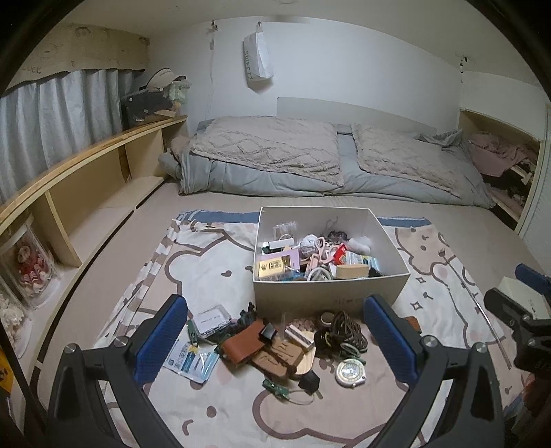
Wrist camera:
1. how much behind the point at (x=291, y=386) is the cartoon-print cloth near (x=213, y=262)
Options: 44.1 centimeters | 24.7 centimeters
24.7 centimeters
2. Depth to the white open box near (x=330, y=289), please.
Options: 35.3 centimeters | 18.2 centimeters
35.3 centimeters
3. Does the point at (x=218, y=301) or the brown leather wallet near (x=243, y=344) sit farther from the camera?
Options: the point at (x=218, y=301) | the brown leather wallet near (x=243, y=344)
the point at (x=218, y=301)
